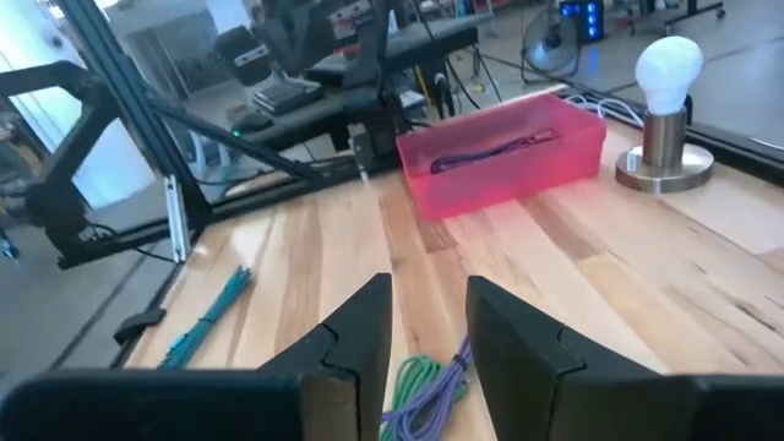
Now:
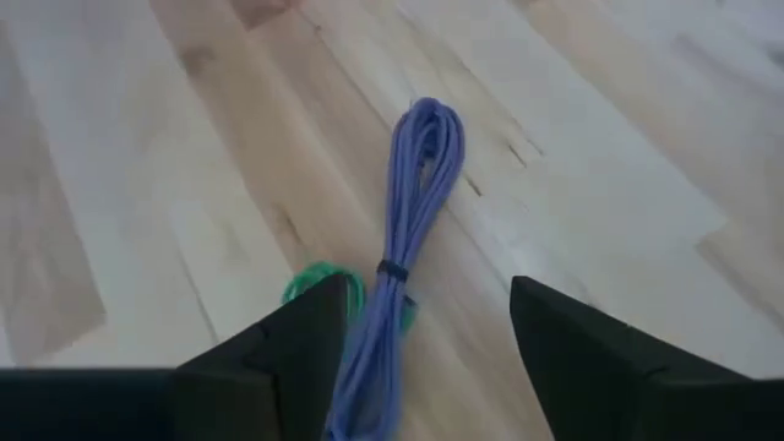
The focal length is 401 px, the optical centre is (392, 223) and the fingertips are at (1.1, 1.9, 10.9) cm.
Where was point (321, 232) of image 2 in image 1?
[432, 344]
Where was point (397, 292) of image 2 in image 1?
[457, 372]
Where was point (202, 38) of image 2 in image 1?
[404, 254]
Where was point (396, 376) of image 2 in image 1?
[444, 412]
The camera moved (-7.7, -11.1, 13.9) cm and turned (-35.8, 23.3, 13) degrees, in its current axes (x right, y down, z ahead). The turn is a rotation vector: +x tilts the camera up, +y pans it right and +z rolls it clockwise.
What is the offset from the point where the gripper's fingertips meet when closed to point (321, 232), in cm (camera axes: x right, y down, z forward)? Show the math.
Same point in image 1: (432, 344)
Lens distortion: small
Corrected for the turn = (432, 344) rotated by (35.8, -23.3, -13) degrees = (257, 90)
Parallax in y = 90 - 232 = -142 px
Pixels from centre = 90 - 223 = -133 px
Depth = (focal length · move down - pixels from centre · move ahead) / parallax = (401 · (-11.1) - (-133) · 13.9) / (-142) = (-4451.1 - (-1848.7)) / (-142) = -2602.4 / (-142) = 18.3 cm
Right of the camera = (x - centre x) · depth / focal length = (321 - 392) · 18.3 / 401 = -3.2 cm
Down from the camera = (y - centre y) · depth / focal length = (232 - 223) · 18.3 / 401 = 0.4 cm
From the fingertips = (right, down, depth) - fingertips = (-3.2, 0.4, 18.3) - (1.1, 1.9, 10.9) = (-4.3, -1.5, 7.4) cm
Would closing now pinch that exact spot? no
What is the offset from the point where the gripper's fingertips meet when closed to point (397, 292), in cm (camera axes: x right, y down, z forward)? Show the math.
Same point in image 1: (457, 372)
Lens distortion: small
Corrected for the turn = (457, 372) rotated by (35.8, -23.3, -13) degrees = (290, 112)
Parallax in y = 112 - 292 = -180 px
Pixels from centre = 112 - 223 = -111 px
Depth = (focal length · move down - pixels from centre · move ahead) / parallax = (401 · (-11.1) - (-111) · 13.9) / (-180) = (-4451.1 - (-1542.9)) / (-180) = -2908.2 / (-180) = 16.2 cm
Right of the camera = (x - centre x) · depth / focal length = (397 - 392) · 16.2 / 401 = 0.2 cm
Down from the camera = (y - centre y) · depth / focal length = (292 - 223) · 16.2 / 401 = 2.8 cm
From the fingertips = (right, down, depth) - fingertips = (0.2, 2.8, 16.2) - (1.1, 1.9, 10.9) = (-0.9, 0.9, 5.3) cm
Would closing now pinch that exact spot? no
